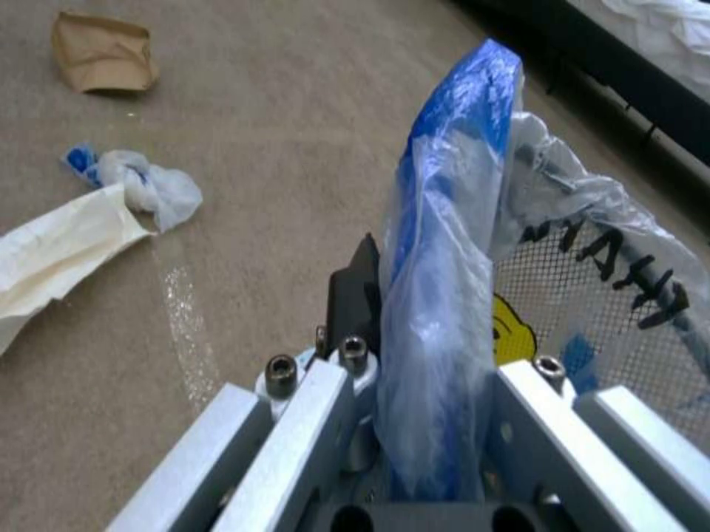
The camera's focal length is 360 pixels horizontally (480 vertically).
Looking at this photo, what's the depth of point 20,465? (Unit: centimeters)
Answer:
32.6 cm
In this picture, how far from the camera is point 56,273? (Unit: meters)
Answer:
0.399 m
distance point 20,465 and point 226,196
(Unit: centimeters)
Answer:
37.8 cm
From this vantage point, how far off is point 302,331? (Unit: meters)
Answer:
0.524 m
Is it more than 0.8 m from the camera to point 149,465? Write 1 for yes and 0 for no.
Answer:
0
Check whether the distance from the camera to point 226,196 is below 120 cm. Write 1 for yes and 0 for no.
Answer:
1
